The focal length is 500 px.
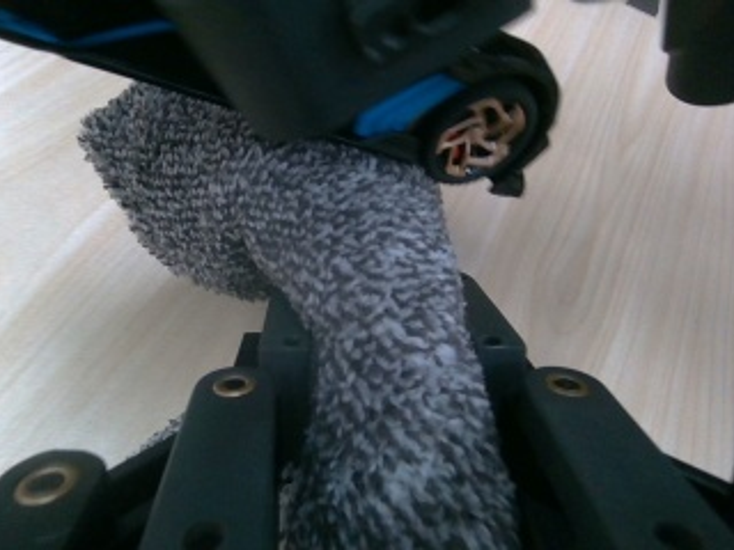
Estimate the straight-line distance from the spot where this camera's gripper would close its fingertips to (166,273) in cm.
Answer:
7.9

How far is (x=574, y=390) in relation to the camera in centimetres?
7.4

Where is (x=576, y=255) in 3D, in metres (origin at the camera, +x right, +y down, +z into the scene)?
(0.087, -0.008, 0.216)

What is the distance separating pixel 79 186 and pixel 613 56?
295 millimetres

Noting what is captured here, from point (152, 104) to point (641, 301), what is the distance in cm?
20.0

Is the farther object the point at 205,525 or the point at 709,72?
the point at 709,72

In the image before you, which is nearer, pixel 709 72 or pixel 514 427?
pixel 514 427

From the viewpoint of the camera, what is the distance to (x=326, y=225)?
80 mm

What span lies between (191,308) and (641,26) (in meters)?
0.334

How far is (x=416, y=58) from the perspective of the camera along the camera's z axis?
61 mm

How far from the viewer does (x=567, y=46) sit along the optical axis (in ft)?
0.964

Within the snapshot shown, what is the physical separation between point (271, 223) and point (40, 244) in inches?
4.28

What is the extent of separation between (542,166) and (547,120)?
155 millimetres

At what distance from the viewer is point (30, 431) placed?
0.410ft

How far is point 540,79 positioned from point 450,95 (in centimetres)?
1.5

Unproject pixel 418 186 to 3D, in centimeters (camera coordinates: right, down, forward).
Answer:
(0.8, -1.5, 8.6)

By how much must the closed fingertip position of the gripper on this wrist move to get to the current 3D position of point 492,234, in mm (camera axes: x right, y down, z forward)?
(51, -24, 93)

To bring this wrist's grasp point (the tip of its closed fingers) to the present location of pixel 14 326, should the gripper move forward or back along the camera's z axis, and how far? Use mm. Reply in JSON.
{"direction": "forward", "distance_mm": 22}

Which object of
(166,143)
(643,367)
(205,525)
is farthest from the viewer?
(643,367)

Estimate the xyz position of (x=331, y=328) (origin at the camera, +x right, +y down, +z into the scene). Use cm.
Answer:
(-0.6, 0.8, 7.6)

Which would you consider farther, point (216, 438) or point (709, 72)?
point (709, 72)

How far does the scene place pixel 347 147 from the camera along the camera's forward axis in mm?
84

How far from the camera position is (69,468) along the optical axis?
5.6 cm

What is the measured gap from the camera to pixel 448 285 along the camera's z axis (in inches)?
3.13

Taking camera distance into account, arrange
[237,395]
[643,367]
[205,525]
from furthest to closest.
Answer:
[643,367], [237,395], [205,525]

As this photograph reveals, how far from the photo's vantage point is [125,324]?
0.479ft

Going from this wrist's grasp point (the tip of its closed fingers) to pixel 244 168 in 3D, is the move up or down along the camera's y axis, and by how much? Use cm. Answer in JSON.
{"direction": "up", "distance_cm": 2.6}
